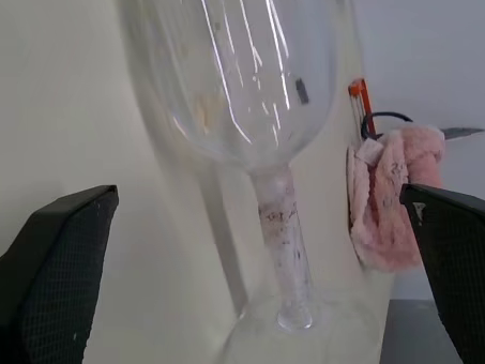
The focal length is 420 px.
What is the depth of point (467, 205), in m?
0.079
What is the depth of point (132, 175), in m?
0.144
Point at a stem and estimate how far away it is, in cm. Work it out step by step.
Location: (281, 227)
Opposite edges: (270, 251), (303, 245)
Span in pixels = sqrt((303 - 270)**2 + (251 - 245)**2) = 34 px
Physical span ~ 1.3 cm
Distance from the camera = focal length * physical span / span in pixels = 420 * 1.3 / 34 = 16.1 cm
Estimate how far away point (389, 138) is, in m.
0.443
